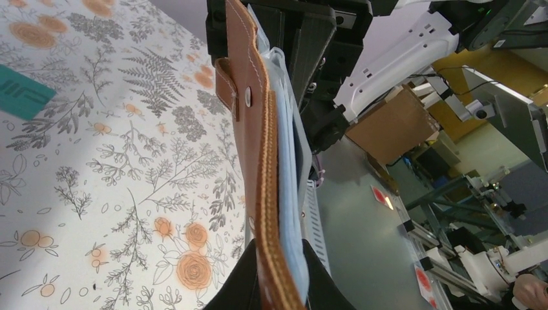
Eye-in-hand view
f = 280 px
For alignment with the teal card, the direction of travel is left.
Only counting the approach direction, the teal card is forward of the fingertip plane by 20 cm.
